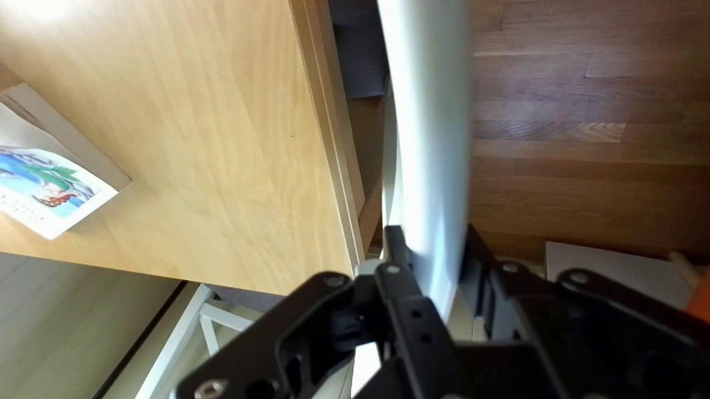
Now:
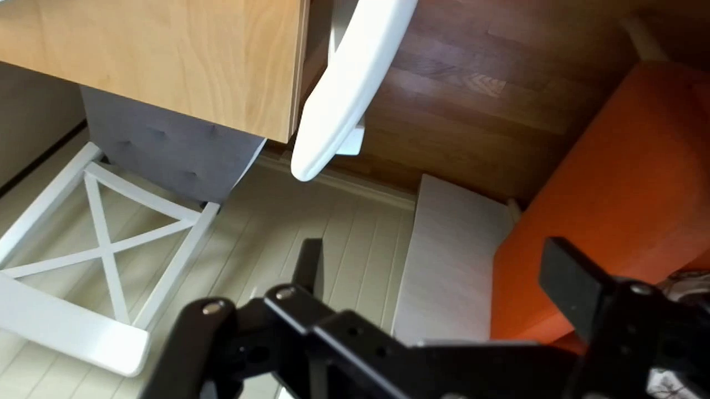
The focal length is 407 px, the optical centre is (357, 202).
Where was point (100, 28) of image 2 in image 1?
[155, 229]
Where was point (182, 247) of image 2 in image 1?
hidden
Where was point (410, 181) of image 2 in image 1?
[532, 251]
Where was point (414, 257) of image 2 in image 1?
hidden
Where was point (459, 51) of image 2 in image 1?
[553, 105]
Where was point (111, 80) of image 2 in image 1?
[178, 269]
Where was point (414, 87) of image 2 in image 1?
[510, 153]
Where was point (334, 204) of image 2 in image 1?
hidden
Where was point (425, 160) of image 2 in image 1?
[544, 226]
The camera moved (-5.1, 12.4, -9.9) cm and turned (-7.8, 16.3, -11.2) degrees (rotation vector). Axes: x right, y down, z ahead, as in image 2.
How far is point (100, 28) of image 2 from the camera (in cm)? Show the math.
Match in image 1: (155, 229)
Lens distortion: small
With the camera's turn undone = (155, 229) rotated by (7.8, -16.3, 11.2) degrees = (-16, 111)
Disparity in x = -16 - 100 = -116 px
Pixels from centre = -16 - 357 = -373 px
Depth = (focal length * move right - pixels from centre * move ahead) / disparity = (407 * (-5.1) - (-373) * (-9.9)) / (-116) = (-2075.7 - 3692.7) / (-116) = -5768.4 / (-116) = 49.7 cm
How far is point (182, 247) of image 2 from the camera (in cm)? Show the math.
Match in image 1: hidden, so can't triangulate
Depth ≈ 107.5 cm
